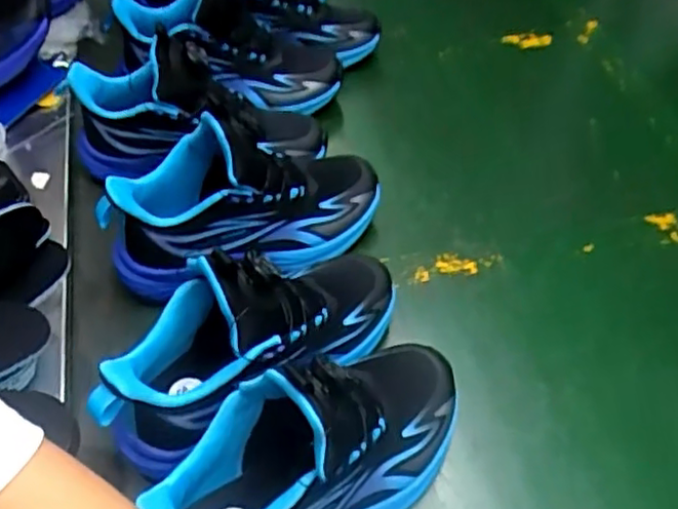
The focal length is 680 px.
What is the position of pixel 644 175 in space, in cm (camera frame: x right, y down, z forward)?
(28.8, -7.5, 69.1)

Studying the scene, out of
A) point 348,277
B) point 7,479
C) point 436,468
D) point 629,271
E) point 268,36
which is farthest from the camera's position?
point 268,36

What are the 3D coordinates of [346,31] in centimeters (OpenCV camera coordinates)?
(0.6, -24.5, 76.0)

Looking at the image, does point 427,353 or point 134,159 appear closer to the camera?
point 427,353

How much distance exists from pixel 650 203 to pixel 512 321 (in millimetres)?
201

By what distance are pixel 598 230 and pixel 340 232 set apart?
0.770 feet

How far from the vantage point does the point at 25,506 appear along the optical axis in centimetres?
23.2

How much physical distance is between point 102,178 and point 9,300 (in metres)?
0.192

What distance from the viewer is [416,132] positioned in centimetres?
72.6

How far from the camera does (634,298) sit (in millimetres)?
592

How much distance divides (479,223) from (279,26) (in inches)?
12.28

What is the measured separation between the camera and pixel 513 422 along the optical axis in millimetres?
510

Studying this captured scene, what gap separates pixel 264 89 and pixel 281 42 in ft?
0.230

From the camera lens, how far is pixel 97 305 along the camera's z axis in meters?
0.570

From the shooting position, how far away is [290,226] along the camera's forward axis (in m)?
0.557

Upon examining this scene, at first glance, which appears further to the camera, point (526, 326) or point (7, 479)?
point (526, 326)

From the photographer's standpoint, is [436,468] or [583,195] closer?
[436,468]

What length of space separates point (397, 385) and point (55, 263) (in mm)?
304

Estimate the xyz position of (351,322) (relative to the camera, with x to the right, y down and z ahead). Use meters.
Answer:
(0.008, 0.050, 0.500)

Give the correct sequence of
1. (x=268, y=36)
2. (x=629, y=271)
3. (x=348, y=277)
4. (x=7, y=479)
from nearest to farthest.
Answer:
(x=7, y=479) < (x=348, y=277) < (x=629, y=271) < (x=268, y=36)

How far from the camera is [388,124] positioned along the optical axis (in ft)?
2.411

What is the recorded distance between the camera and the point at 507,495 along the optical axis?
470 mm

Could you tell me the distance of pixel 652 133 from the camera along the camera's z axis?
0.758 meters
